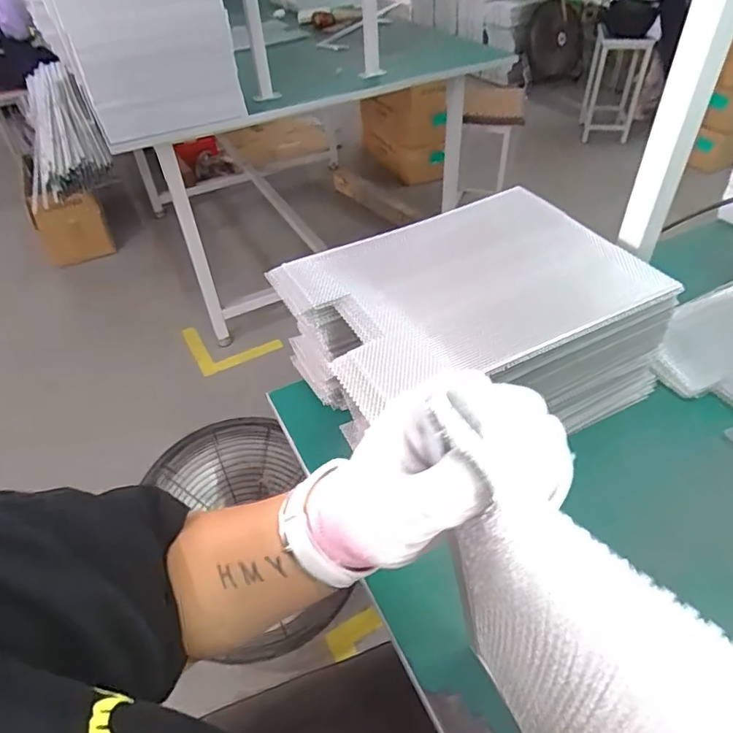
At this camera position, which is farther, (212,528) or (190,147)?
(190,147)

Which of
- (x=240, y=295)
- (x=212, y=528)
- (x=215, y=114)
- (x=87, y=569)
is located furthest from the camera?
(x=240, y=295)

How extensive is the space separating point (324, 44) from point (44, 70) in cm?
107.4

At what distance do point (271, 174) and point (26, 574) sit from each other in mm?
2597

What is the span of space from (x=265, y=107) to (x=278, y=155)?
1379mm

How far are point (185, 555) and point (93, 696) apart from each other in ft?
0.34

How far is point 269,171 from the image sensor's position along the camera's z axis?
2.58 metres

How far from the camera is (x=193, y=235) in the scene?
6.235 feet

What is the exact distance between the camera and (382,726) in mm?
555

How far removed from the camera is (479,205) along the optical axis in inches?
25.81

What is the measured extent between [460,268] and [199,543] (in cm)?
40.2

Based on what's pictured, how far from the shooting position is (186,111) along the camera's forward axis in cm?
119.0

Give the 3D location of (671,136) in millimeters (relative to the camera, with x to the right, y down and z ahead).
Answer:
(300, -226, 530)

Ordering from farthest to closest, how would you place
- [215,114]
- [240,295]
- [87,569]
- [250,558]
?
1. [240,295]
2. [215,114]
3. [250,558]
4. [87,569]

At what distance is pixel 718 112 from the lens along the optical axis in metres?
2.30

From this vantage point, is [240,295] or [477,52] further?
[240,295]

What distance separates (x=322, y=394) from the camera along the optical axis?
62.3 centimetres

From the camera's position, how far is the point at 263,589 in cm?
32.0

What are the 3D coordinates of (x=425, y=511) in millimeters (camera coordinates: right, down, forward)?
(23, 56, 208)

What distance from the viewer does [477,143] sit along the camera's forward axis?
181.3 centimetres

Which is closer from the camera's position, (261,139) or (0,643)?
(0,643)

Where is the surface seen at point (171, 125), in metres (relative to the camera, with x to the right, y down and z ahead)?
(-0.447, -0.551, 1.235)

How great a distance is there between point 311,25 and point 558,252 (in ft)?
5.99
